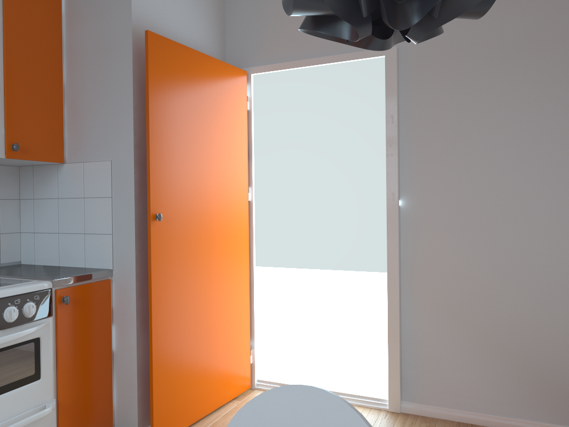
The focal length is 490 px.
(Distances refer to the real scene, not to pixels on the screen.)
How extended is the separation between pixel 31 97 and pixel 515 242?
100 inches

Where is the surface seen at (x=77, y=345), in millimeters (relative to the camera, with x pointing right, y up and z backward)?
(-890, -636, -2280)

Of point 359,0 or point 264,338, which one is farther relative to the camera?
point 264,338

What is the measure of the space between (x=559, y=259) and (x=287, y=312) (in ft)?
26.8

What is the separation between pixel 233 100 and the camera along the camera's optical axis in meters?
2.99

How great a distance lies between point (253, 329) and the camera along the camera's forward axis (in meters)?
3.16

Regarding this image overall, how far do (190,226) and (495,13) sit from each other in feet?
6.40

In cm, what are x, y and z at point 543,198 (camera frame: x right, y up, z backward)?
(138, 5, -248)

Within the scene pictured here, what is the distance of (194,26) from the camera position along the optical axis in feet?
9.59

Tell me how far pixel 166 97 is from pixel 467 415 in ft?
7.54

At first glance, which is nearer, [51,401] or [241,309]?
[51,401]

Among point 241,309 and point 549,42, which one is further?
point 241,309

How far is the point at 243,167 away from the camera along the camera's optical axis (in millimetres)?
3077

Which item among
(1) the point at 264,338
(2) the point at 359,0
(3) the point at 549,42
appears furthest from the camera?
(1) the point at 264,338

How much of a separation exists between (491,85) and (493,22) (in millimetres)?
326

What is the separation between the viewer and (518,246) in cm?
253

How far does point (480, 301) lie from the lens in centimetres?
261

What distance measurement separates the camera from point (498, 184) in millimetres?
2570

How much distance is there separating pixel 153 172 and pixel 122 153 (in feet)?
0.69

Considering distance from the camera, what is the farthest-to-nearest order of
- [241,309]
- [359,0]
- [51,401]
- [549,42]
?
1. [241,309]
2. [549,42]
3. [51,401]
4. [359,0]

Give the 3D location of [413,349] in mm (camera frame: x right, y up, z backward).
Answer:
(808, -793, -2763)

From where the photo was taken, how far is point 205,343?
274cm

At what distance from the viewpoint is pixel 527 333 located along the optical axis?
99.3 inches
